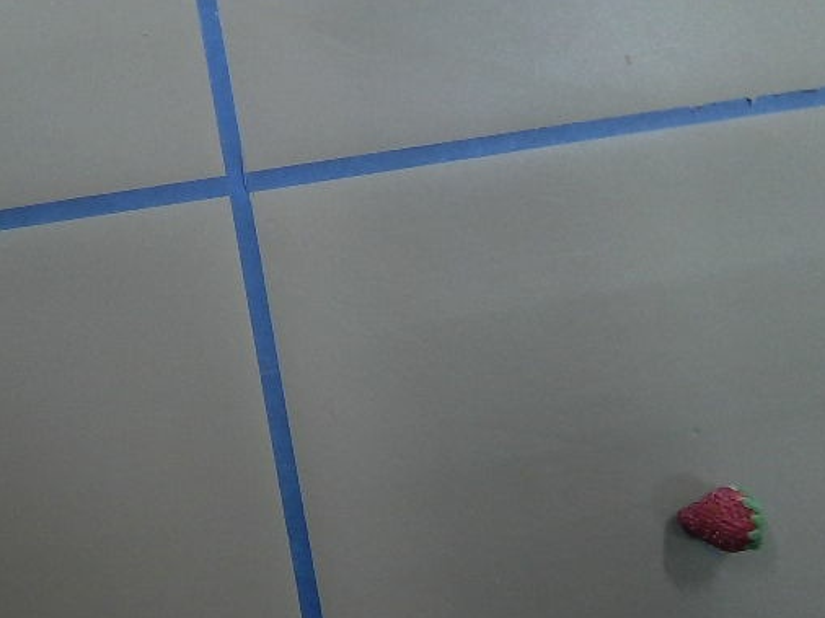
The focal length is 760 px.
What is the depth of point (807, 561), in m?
0.38
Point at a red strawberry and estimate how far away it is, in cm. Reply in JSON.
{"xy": [726, 519], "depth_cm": 35.3}
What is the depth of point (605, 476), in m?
0.38
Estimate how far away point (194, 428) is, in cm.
36.6
